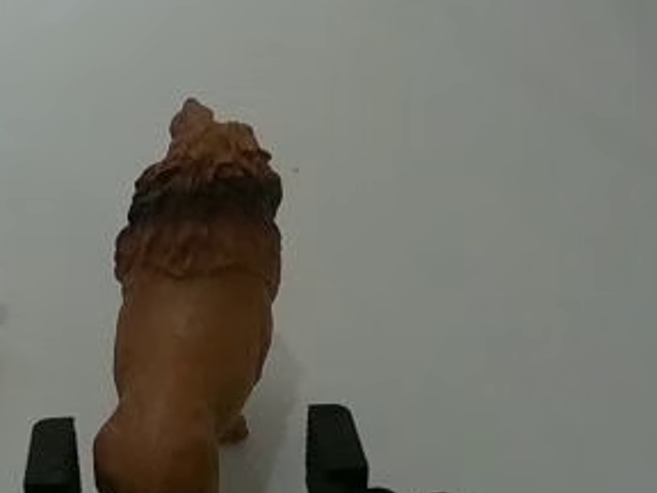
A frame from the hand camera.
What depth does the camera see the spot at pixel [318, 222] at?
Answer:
10.7 inches
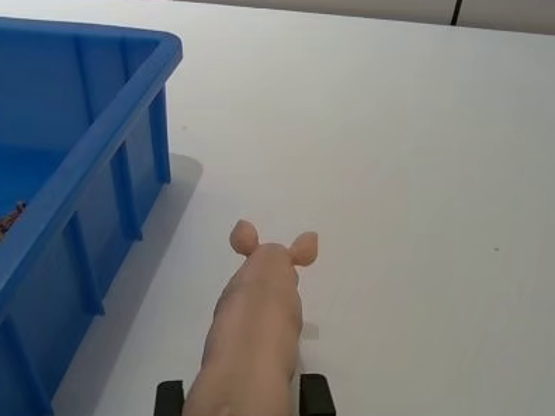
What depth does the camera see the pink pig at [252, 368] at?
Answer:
6.0 inches
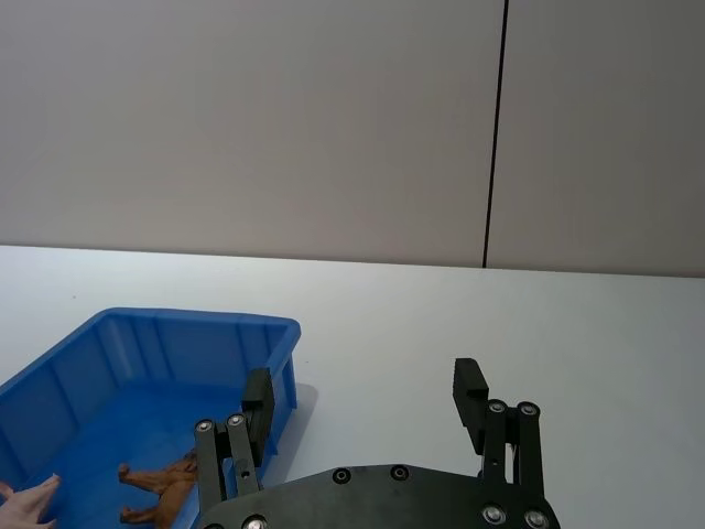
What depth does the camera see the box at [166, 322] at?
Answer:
13.9 inches
